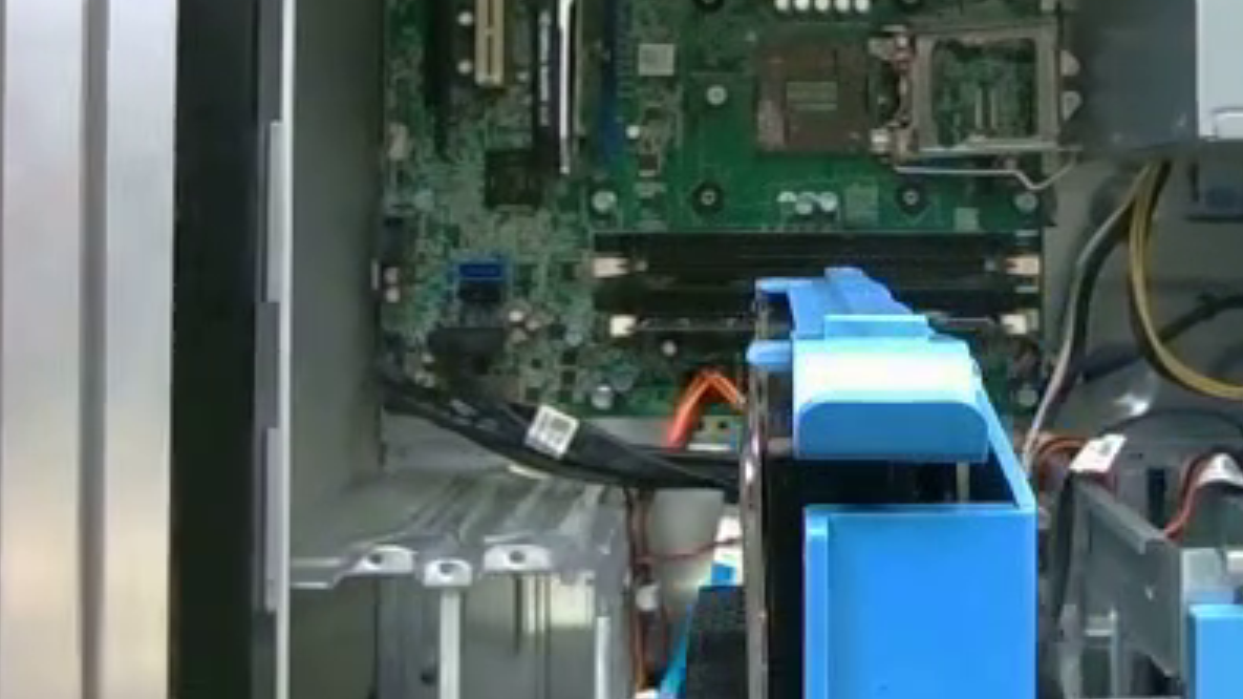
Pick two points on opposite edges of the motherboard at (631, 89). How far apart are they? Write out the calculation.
Real size ~ 24.7 cm
Opposite edges: (387, 84), (1067, 100)
Size in pixels = sqrt((1067 - 387)**2 + (100 - 84)**2) = 680 px
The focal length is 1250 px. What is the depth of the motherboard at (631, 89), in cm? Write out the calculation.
Depth = focal length * real size / size in pixels = 1250 * 24.7 / 680 = 45.4 cm
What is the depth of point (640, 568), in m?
0.401
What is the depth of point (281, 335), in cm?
30.8
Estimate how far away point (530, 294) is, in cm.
45.9
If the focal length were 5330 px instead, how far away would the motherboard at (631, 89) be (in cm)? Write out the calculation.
Depth = focal length * real size / size in pixels = 5330 * 24.7 / 680 = 193.6 cm
